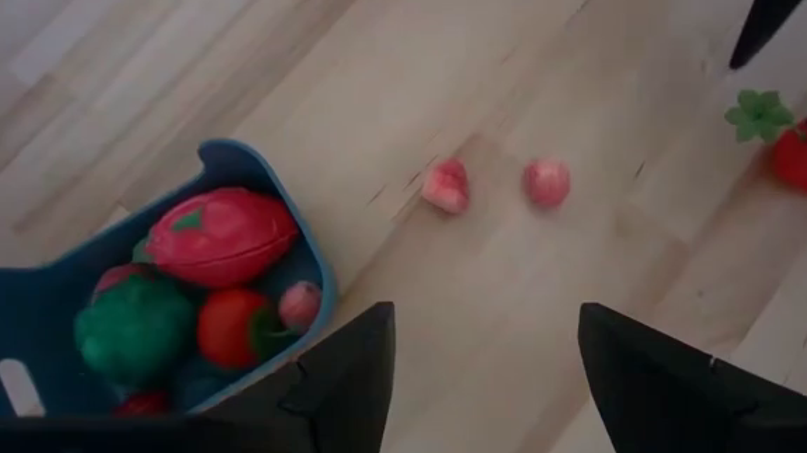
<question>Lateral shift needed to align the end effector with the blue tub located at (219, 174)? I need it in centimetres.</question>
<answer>left by 12</answer>
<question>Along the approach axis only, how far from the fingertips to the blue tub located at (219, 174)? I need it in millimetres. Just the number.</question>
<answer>120</answer>
